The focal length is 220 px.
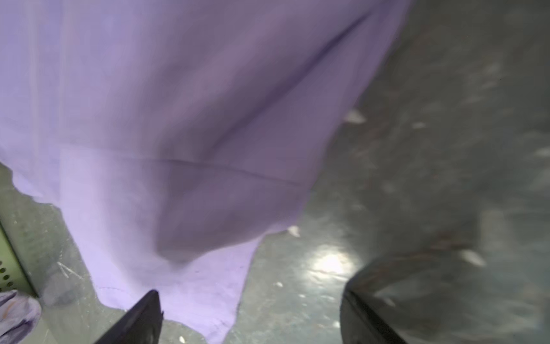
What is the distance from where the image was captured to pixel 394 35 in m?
0.07

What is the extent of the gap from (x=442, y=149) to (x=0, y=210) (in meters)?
0.58

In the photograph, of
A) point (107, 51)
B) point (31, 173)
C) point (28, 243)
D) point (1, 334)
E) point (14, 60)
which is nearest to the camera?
point (107, 51)

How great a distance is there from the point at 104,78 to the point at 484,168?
119mm

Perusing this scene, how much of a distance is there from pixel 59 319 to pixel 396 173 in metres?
0.59

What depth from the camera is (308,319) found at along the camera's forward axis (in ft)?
0.36

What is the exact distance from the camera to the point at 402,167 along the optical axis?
0.07 meters

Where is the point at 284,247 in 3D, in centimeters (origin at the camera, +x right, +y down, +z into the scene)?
(0.4, 3.4, 10.3)

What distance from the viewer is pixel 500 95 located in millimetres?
62

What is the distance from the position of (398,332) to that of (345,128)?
80 millimetres

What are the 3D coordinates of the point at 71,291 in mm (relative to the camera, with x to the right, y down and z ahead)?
(-289, 159, 274)

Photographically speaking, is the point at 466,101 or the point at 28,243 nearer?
the point at 466,101

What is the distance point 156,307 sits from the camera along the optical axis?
8.2cm

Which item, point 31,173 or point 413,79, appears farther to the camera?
point 31,173

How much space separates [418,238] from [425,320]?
0.03m

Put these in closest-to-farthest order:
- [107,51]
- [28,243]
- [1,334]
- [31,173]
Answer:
[107,51] < [31,173] < [28,243] < [1,334]

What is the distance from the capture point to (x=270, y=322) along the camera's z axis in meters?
0.12

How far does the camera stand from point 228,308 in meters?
0.13

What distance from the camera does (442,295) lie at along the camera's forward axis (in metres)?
0.08

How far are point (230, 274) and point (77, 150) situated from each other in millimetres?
92

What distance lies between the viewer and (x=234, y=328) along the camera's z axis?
5.40 inches

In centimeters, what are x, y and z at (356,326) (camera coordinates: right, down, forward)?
(2.9, 5.3, 8.1)
